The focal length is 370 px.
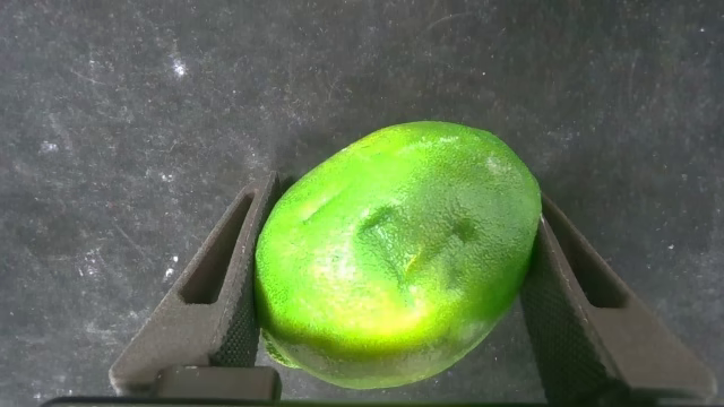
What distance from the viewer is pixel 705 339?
5.73 inches

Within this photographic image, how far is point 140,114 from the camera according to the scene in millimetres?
117

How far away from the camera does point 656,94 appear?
0.115 m

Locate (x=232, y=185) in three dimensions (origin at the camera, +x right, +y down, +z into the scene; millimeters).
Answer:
(-43, -7, 125)

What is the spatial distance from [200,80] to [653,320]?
0.133 metres

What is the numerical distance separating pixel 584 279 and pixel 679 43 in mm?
81

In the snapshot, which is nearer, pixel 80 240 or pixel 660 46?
pixel 660 46

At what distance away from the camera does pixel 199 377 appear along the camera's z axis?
64 mm

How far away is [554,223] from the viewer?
103 millimetres

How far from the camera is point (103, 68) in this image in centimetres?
11.2

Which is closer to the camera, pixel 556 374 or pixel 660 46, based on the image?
pixel 556 374

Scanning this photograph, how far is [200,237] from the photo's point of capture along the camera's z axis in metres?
0.131

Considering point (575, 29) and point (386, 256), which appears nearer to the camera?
point (386, 256)

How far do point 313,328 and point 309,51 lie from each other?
80mm

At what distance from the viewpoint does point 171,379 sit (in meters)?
0.063

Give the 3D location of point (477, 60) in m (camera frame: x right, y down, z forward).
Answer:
(0.036, -0.045, 0.112)

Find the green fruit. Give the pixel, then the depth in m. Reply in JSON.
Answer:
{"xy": [398, 254], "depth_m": 0.078}

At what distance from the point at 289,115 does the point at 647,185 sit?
12.4 centimetres
